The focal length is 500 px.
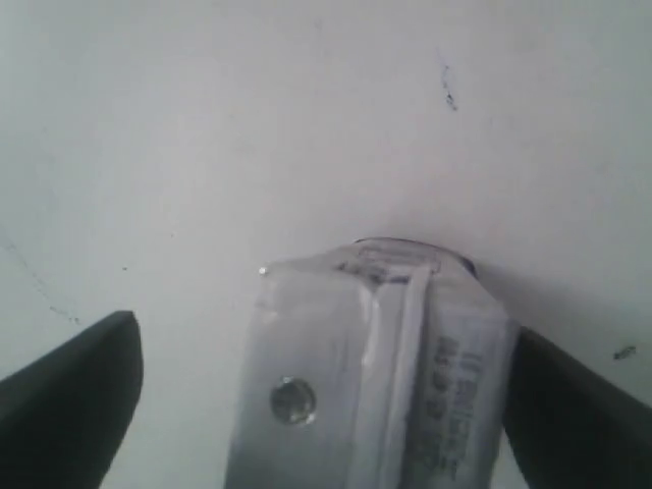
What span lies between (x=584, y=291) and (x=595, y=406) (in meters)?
0.087

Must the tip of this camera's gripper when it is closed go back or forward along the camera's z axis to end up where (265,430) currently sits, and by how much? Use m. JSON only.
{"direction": "back", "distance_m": 0.039}

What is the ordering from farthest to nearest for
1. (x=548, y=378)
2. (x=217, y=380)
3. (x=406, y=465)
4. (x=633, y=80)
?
1. (x=217, y=380)
2. (x=633, y=80)
3. (x=548, y=378)
4. (x=406, y=465)

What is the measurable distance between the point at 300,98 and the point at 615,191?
0.367 ft

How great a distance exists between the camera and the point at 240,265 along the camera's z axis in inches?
7.56

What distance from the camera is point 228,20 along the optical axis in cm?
19.7

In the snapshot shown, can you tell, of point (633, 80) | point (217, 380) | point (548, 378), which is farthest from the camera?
point (217, 380)

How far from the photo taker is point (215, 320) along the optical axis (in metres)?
0.194

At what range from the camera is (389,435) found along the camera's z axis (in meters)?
0.076

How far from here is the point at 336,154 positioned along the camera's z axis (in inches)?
7.27

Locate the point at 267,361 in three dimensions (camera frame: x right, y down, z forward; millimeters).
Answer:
(-9, 23, 83)

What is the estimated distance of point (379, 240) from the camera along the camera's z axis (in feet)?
0.578

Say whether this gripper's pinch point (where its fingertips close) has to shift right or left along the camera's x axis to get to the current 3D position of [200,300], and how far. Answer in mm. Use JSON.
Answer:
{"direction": "left", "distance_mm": 48}

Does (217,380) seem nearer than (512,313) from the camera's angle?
No

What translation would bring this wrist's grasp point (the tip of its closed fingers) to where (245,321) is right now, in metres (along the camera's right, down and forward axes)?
(-0.030, 0.006, 0.071)

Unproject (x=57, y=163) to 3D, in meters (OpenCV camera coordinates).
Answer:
(-0.112, -0.025, 0.213)

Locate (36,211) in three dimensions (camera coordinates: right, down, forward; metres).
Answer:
(-0.122, -0.005, 0.214)

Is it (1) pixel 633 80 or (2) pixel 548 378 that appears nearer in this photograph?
(2) pixel 548 378

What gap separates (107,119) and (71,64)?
0.030 meters

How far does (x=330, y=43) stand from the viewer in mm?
187

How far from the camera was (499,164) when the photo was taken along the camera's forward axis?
171 mm

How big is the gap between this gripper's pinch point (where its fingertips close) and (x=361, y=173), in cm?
8.1

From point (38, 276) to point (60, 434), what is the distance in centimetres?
14.9

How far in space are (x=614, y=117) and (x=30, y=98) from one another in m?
0.227

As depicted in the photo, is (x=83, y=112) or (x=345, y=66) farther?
(x=83, y=112)

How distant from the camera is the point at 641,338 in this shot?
0.159 meters

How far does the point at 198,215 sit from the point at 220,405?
73mm
